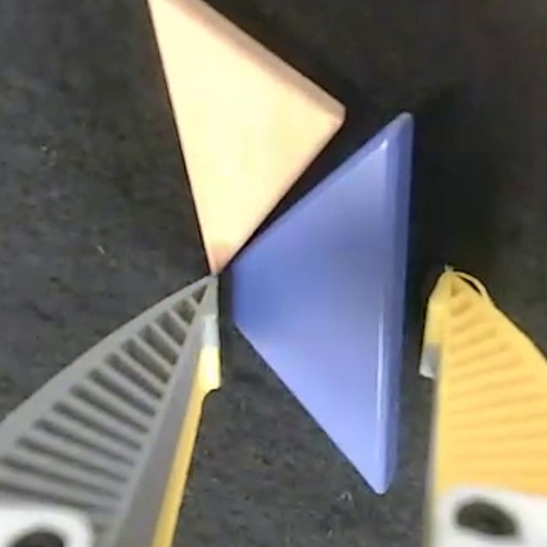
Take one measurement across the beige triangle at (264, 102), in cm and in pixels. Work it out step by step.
Real size ~ 2.5 cm
Endpoints: (175, 123), (322, 89)
Apparent size = sqrt((322 - 175)**2 + (123 - 89)**2) = 151 px
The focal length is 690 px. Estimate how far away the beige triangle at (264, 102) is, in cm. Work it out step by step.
Depth = focal length * real size / apparent size = 690 * 2.5 / 151 = 11.4 cm
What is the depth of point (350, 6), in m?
0.102
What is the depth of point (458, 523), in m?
0.073
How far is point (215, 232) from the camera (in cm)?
12.0
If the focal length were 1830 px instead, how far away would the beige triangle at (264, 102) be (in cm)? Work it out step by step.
Depth = focal length * real size / apparent size = 1830 * 2.5 / 151 = 30.3 cm
